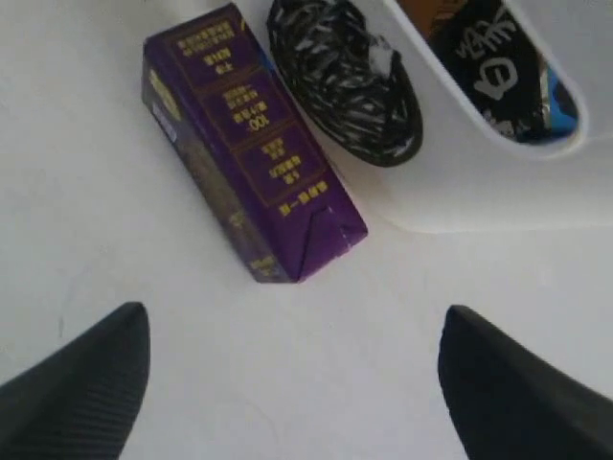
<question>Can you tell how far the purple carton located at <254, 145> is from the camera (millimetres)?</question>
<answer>The depth is 149 millimetres.</answer>
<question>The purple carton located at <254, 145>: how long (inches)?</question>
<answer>Looks like 3.4 inches.</answer>
